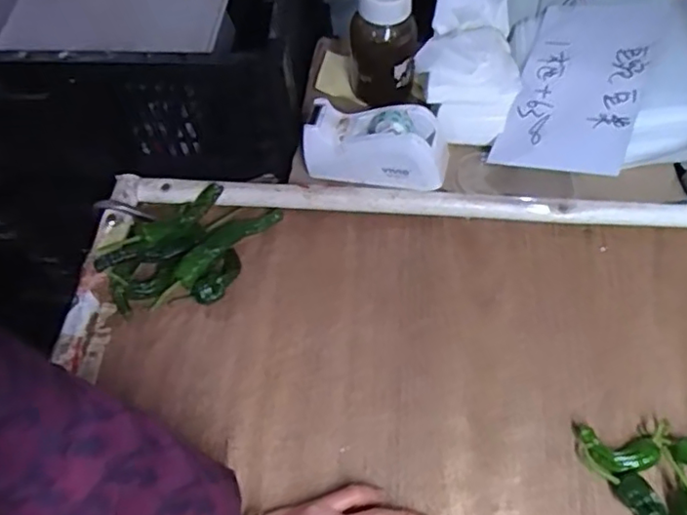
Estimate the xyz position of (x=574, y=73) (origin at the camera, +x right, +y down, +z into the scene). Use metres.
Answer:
(0.246, -0.196, 0.636)

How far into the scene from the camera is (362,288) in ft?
1.977

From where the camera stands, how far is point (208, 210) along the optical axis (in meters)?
0.651

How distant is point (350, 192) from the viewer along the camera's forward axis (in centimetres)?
64.4

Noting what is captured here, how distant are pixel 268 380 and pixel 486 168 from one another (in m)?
0.313

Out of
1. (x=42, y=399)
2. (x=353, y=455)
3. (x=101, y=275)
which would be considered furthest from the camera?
(x=101, y=275)

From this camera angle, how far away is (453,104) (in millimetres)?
621

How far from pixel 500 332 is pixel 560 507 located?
15.6cm

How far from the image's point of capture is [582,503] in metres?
0.508

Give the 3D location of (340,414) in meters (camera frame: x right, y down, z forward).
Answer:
(-0.002, 0.136, 0.560)

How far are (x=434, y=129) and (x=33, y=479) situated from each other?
439mm

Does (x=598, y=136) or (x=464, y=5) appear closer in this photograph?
(x=598, y=136)

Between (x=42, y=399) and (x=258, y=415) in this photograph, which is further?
(x=258, y=415)

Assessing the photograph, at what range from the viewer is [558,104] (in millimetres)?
626

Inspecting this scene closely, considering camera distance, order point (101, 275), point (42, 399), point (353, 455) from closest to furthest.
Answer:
point (42, 399)
point (353, 455)
point (101, 275)

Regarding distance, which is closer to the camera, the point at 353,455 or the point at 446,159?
the point at 353,455

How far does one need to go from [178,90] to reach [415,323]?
0.325 metres

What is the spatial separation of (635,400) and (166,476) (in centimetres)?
39.4

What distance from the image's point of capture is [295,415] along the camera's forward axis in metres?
0.562

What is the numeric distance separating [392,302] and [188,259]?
19.7cm

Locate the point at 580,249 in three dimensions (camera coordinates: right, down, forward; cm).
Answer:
(24.2, -0.8, 62.1)

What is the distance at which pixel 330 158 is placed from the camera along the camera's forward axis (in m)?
0.642

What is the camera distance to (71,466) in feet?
1.243
